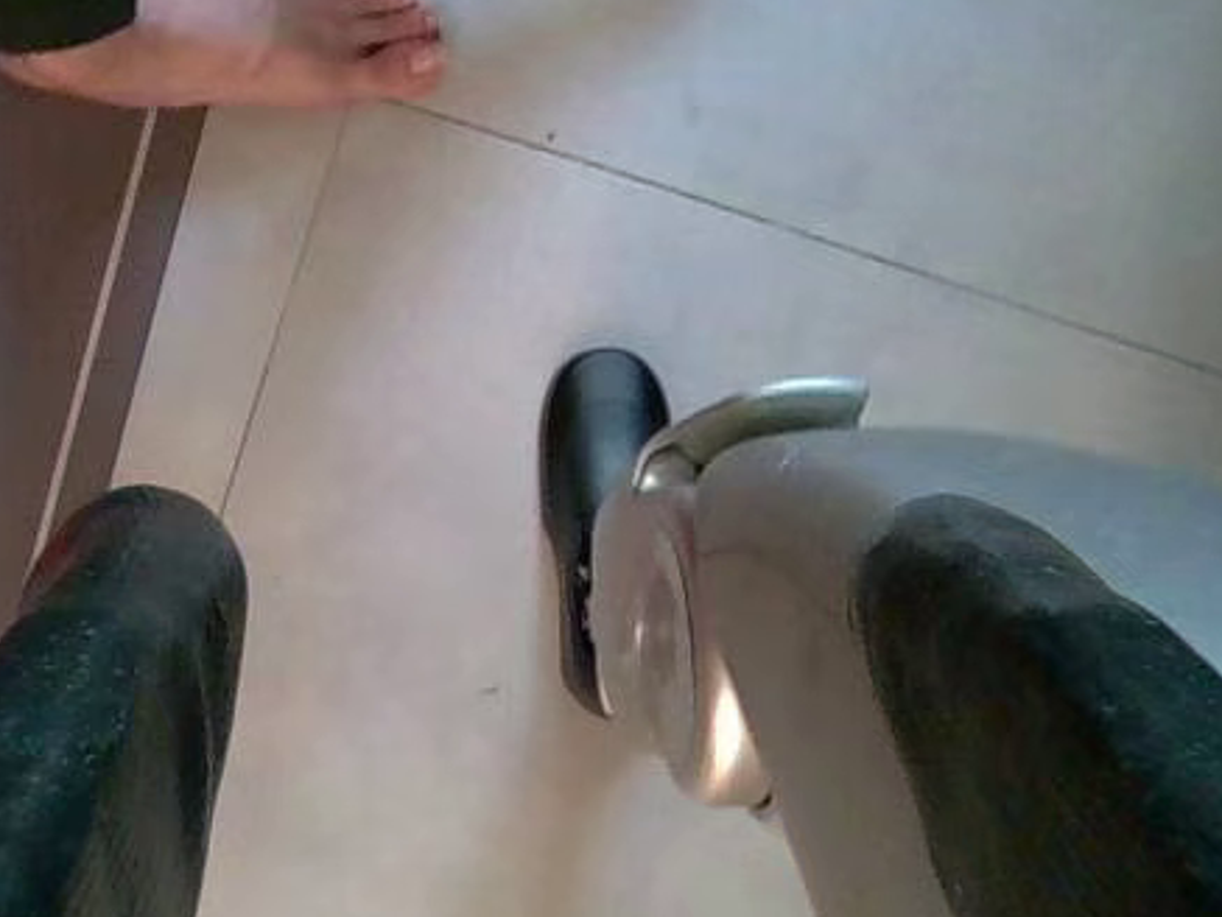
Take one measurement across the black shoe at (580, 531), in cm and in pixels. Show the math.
Actual size ~ 16.0 cm
Edge pixels: (559, 631), (619, 350)
Apparent size = sqrt((619 - 559)**2 + (631 - 350)**2) = 287 px
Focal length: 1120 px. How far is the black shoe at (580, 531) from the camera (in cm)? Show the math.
Depth = focal length * actual size / apparent size = 1120 * 16.0 / 287 = 62.4 cm
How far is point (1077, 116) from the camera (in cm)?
60.9
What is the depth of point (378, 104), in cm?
61.3
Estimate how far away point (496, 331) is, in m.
0.624
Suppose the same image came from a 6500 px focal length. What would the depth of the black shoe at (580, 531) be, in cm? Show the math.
Depth = focal length * actual size / apparent size = 6500 * 16.0 / 287 = 362.4 cm
